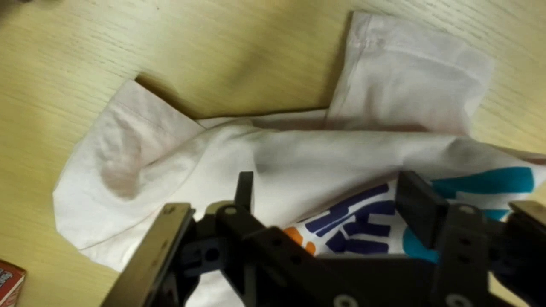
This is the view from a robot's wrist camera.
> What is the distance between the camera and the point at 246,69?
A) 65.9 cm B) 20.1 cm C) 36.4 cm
B
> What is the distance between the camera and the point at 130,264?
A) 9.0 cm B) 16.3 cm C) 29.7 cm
A
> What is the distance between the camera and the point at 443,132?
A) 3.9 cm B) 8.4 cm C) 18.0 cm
C
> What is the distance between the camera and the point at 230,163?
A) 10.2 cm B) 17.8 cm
B
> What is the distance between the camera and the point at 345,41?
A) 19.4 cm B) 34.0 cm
A
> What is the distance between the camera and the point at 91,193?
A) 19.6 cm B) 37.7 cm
A
